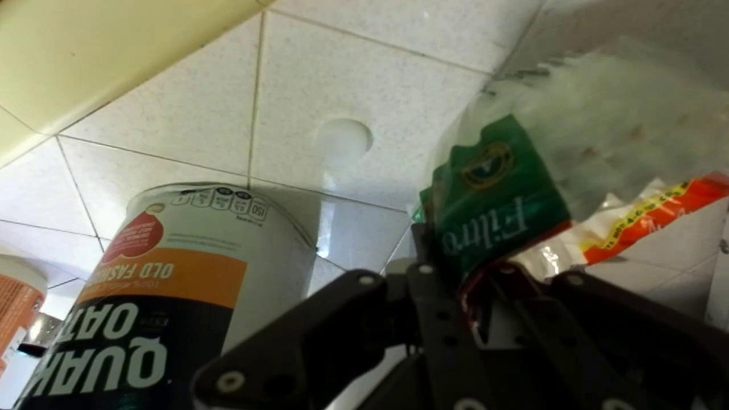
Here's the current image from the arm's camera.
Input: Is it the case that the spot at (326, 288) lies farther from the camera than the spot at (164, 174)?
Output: No
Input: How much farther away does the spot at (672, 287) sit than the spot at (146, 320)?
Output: 13.8 centimeters
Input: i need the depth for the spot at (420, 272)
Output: 12.6 centimeters
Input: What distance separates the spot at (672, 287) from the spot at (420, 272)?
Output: 32.2 centimeters
